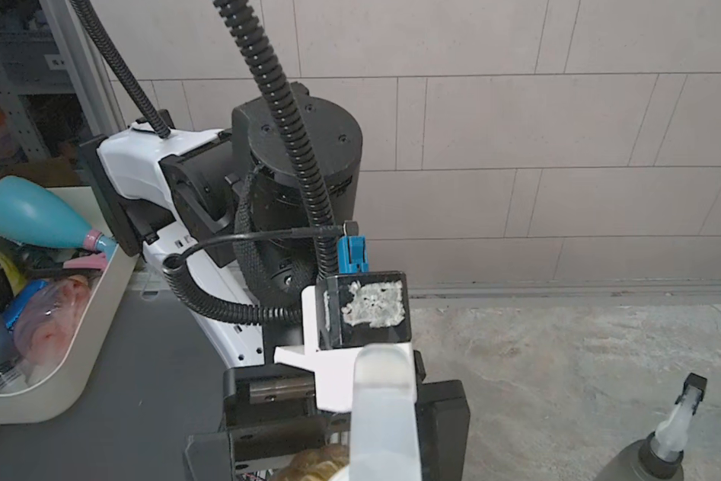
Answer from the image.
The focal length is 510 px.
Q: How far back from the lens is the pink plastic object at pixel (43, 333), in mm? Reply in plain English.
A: That's 644 millimetres.
